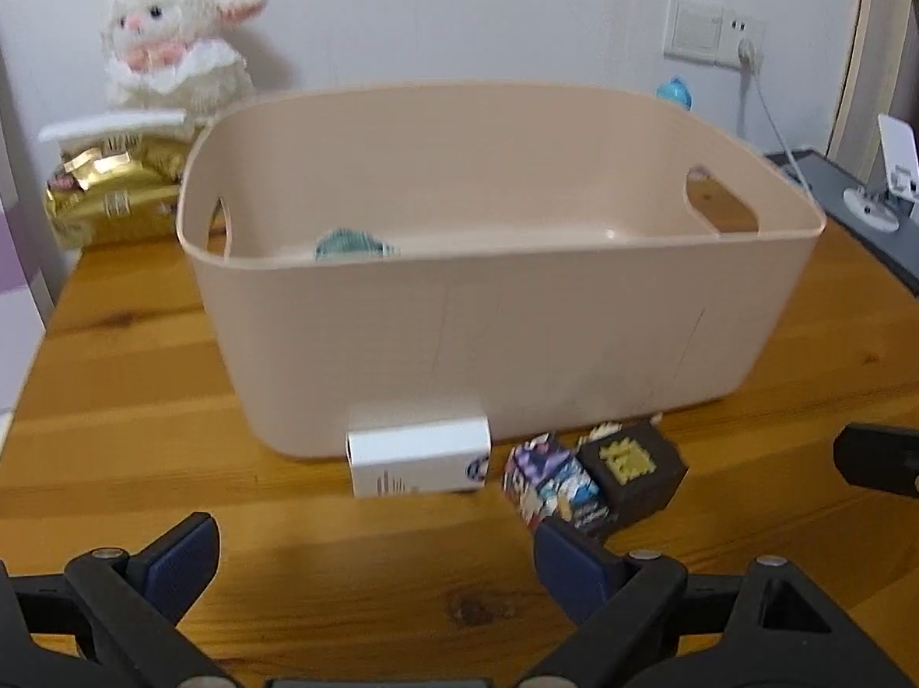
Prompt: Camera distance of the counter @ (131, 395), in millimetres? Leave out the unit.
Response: 300

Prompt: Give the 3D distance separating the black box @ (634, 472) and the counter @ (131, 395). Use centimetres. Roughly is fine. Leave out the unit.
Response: 25

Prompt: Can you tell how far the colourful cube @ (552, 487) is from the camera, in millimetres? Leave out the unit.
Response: 222

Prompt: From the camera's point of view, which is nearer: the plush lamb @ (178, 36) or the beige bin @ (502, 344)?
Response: beige bin

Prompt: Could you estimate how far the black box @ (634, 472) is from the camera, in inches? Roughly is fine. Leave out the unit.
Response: 8

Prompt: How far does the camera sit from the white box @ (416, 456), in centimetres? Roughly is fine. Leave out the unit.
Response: 23

